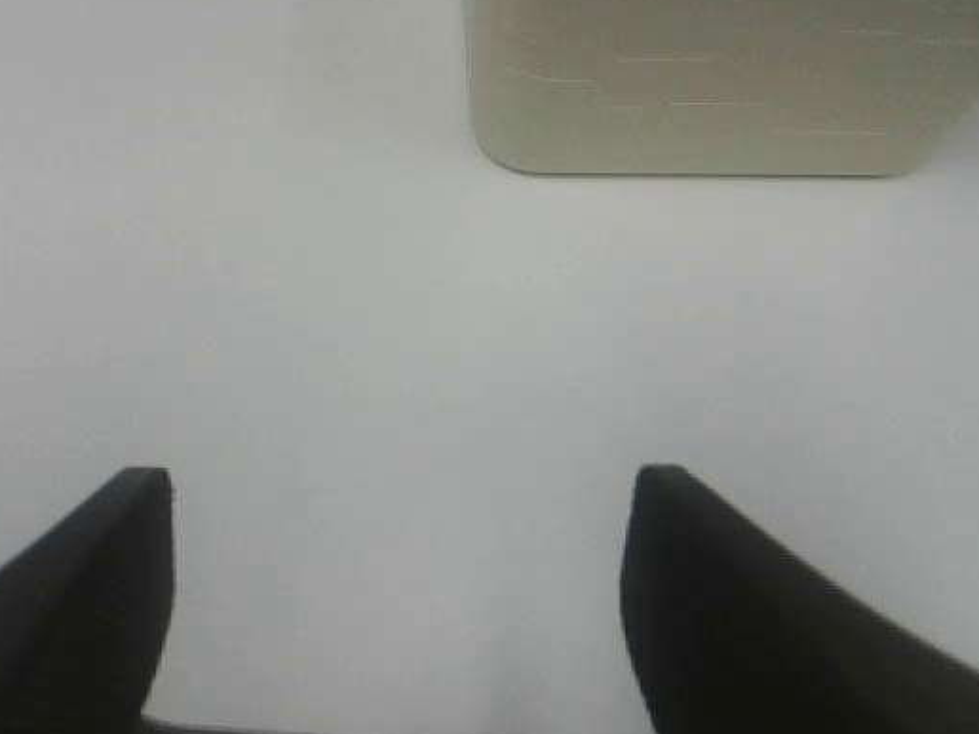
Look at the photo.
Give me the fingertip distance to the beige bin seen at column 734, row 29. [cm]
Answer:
27.7 centimetres.
